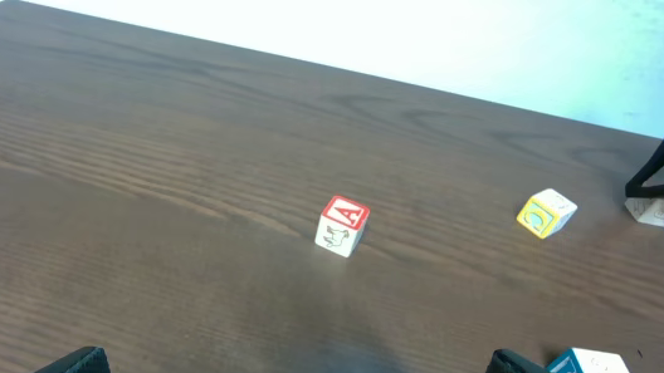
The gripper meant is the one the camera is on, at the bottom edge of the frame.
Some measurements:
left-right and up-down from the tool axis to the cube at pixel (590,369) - right by 17.8 cm / down by 11.0 cm
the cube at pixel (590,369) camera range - 24.1 cm
